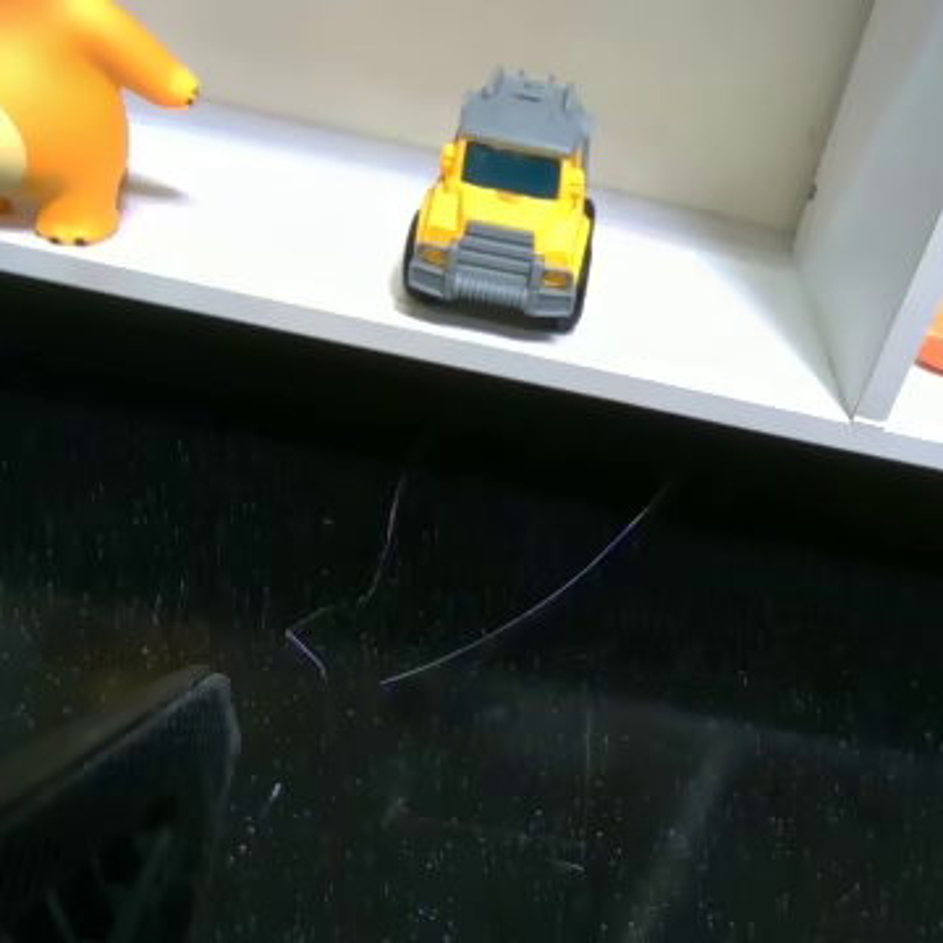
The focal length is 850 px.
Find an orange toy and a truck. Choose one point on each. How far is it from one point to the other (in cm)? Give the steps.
Orange toy: at (19, 92), depth ~ 25.3 cm
Truck: at (506, 205), depth ~ 27.5 cm
Difference across the image ~ 14.7 cm
Depth difference = 27.5 - 25.3 = 2.2 cm
Distance = sqrt(difference across the image**2 + depth difference**2) = sqrt(14.7**2 + 2.2**2) = 14.9 cm
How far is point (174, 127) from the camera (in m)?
0.405
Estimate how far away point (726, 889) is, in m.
0.243
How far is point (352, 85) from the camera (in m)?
0.433
